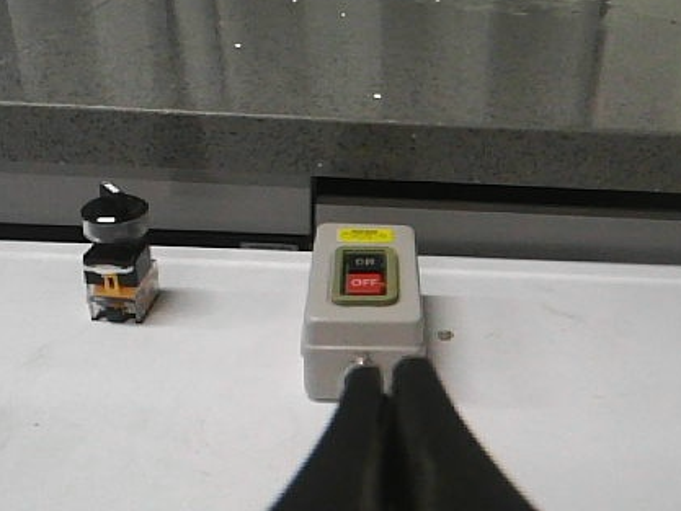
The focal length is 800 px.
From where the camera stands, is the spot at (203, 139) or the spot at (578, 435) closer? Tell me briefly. It's the spot at (578, 435).
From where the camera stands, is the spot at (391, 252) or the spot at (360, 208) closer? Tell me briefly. It's the spot at (391, 252).
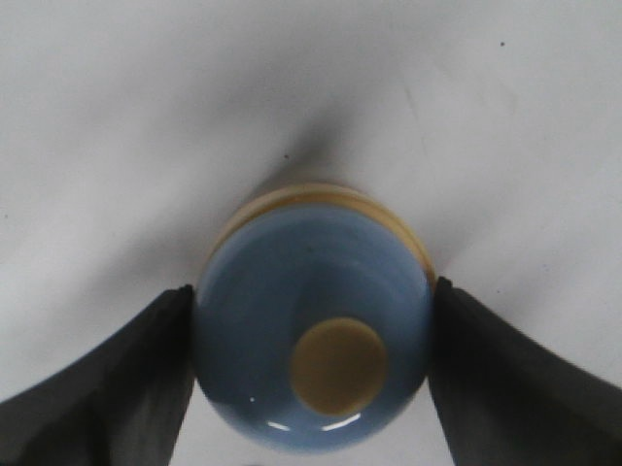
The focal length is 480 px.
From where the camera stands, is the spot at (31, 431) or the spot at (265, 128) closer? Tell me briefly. It's the spot at (31, 431).
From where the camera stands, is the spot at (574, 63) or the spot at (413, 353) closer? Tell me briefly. It's the spot at (413, 353).
